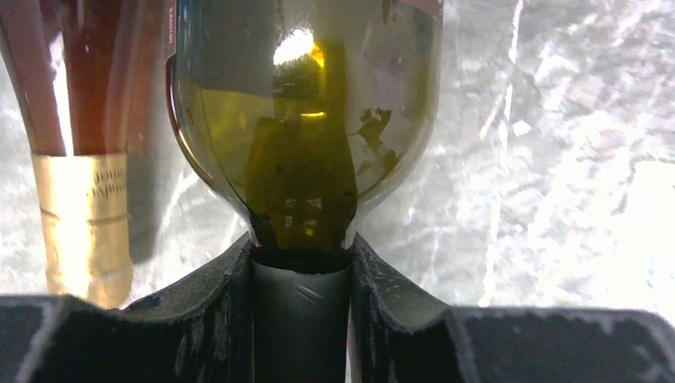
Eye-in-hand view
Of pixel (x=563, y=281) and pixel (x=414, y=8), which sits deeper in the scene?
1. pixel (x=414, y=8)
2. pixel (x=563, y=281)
2. pixel (x=563, y=281)
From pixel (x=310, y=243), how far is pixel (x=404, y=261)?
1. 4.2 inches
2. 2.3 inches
1. 4.2 inches
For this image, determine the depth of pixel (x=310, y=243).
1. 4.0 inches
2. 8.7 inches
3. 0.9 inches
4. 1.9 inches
1. 4.0 inches
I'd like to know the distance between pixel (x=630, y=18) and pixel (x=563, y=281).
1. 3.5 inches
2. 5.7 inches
2. 5.7 inches
